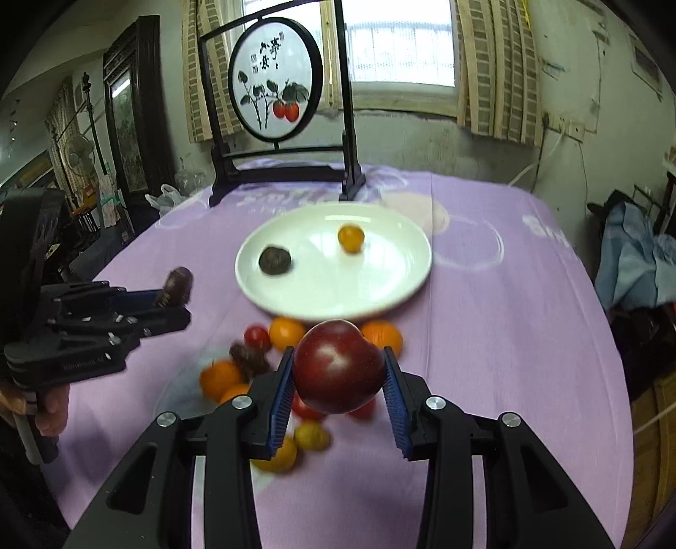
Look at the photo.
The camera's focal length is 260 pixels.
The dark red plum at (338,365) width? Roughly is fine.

4 centimetres

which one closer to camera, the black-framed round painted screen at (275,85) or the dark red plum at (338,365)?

The dark red plum

